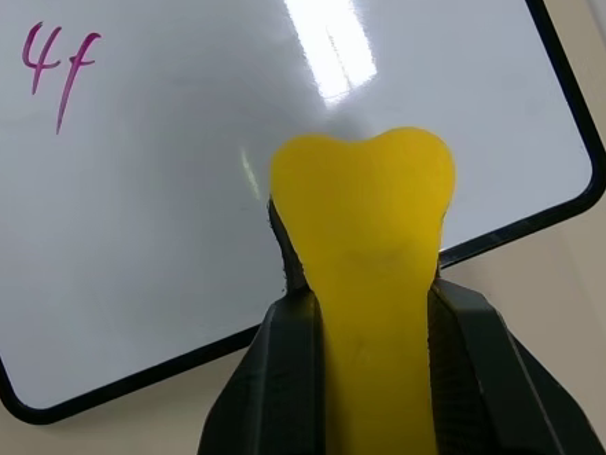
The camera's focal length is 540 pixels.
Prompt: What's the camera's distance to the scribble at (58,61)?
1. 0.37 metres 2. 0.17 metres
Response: 2.

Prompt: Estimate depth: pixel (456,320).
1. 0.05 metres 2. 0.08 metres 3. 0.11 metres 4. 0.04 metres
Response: 2.

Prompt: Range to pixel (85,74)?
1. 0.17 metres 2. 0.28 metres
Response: 1.

